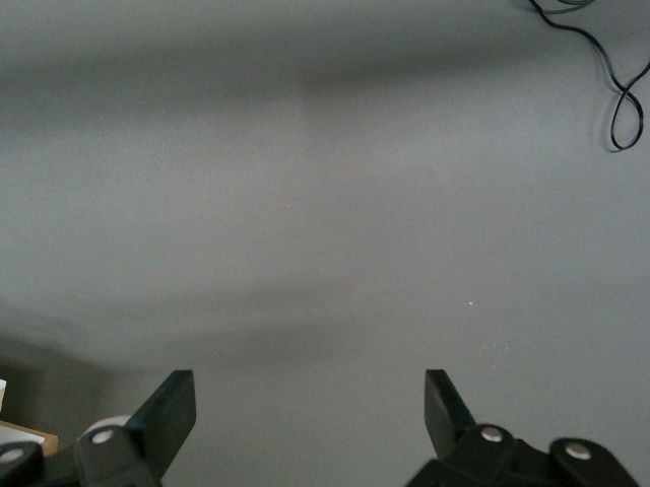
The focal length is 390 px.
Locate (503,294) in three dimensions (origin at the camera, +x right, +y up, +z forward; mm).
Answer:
(245, -69, 545)

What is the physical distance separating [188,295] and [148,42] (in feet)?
1.156

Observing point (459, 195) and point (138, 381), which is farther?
point (138, 381)

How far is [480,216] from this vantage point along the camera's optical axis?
20.81 inches

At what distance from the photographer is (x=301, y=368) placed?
586mm

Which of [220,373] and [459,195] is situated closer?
[459,195]

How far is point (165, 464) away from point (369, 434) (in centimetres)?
53.2

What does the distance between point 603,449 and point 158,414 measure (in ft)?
0.405

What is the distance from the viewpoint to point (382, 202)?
21.02 inches

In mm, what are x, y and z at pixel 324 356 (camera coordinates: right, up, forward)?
(-5, -165, 580)

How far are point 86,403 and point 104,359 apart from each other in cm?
8.5

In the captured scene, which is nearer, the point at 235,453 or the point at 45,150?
the point at 45,150

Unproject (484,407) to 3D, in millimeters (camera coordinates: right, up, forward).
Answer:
(232, -240, 576)

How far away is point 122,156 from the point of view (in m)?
0.548

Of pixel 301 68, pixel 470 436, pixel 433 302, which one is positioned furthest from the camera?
pixel 433 302

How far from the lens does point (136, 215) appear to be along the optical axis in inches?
22.10

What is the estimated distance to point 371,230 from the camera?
21.33 inches

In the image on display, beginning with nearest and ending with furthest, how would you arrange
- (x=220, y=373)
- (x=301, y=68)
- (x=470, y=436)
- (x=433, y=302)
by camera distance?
(x=470, y=436) < (x=301, y=68) < (x=433, y=302) < (x=220, y=373)

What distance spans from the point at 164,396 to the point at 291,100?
45.8 cm

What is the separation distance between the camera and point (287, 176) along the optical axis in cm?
53.7

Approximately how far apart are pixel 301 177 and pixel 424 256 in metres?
0.201

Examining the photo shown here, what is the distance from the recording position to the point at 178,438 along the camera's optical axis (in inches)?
5.41

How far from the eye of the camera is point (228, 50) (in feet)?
1.686
